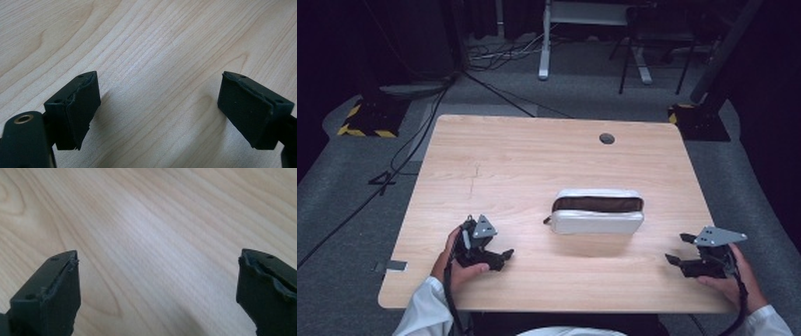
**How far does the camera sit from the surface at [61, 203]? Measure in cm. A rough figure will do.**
Around 14 cm.

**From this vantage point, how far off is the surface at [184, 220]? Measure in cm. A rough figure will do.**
Around 15 cm.

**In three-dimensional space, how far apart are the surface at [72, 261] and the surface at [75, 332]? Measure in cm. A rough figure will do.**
Around 4 cm.

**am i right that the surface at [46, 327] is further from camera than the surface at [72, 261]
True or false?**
False.

